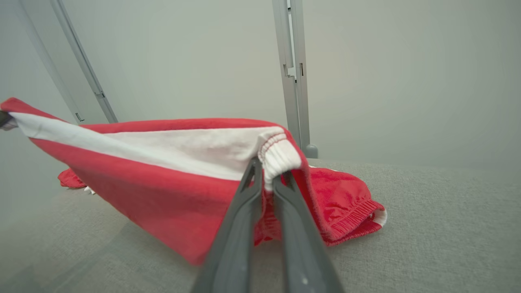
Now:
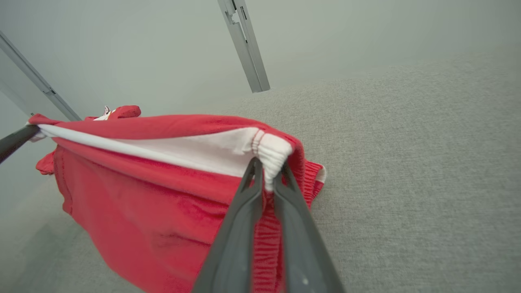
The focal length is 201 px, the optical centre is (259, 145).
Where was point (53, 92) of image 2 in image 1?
[102, 95]
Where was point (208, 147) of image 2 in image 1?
moved
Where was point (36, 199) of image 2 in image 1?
[43, 219]
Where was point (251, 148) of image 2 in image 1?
moved
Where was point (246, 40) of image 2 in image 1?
[297, 97]
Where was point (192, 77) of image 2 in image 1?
[233, 116]
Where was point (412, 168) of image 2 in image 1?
out of view
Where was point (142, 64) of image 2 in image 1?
[190, 93]
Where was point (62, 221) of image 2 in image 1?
[54, 273]
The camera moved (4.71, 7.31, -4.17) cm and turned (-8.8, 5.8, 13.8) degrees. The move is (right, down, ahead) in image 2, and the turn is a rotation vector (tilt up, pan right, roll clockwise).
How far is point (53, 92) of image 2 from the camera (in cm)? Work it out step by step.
In image 1: (102, 95)
Lens distortion: too large to triangulate
Depth by eye ≈ 97.0 cm
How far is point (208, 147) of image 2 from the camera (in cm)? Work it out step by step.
In image 1: it moved, so can't triangulate
Depth by eye ≈ 11.5 cm
